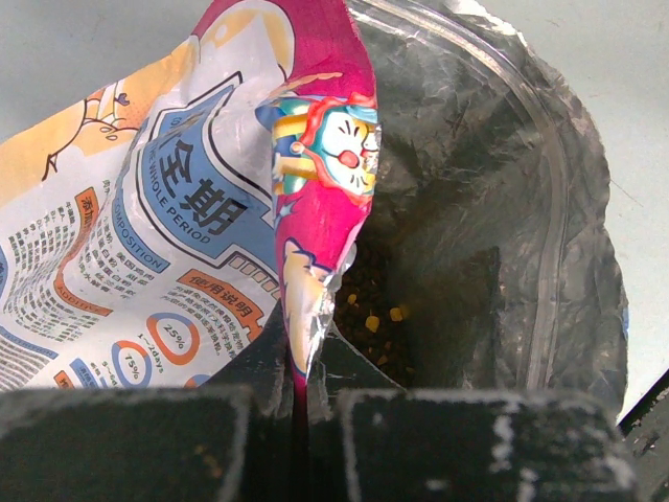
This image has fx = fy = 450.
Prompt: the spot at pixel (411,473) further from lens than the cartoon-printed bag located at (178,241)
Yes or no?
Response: no

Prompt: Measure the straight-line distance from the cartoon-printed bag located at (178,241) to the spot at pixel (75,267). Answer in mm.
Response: 56 millimetres

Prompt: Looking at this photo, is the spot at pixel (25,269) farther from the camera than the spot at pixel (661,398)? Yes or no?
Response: no

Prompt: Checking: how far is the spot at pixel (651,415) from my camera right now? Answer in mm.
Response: 350 millimetres

